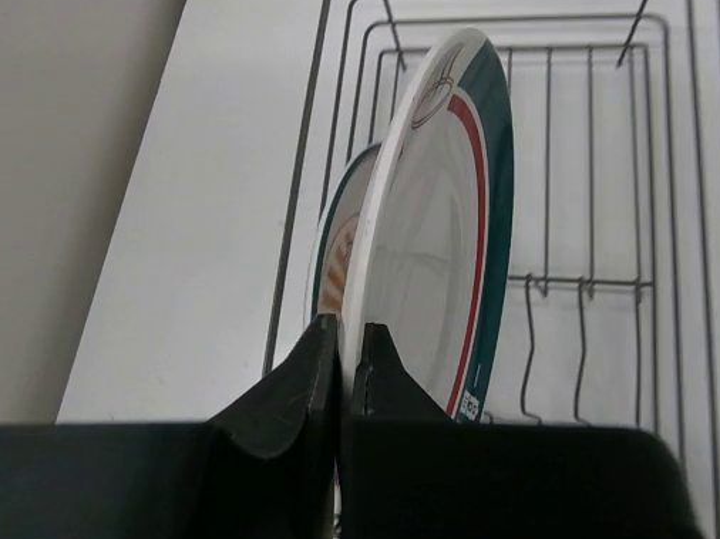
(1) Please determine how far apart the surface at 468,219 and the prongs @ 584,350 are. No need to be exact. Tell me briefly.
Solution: 21 centimetres or so.
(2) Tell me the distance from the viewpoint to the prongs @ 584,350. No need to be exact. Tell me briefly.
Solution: It's about 38 centimetres away.
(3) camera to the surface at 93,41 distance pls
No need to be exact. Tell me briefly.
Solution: The camera is 48 centimetres from the surface at 93,41.
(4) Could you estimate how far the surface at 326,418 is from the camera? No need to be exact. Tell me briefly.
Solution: It's about 9 centimetres away.
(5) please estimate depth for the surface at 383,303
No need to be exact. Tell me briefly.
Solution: 17 centimetres or so.
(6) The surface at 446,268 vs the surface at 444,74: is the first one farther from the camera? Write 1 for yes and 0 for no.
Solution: 1
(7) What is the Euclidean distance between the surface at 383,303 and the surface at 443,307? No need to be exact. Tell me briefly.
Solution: 5 centimetres or so.
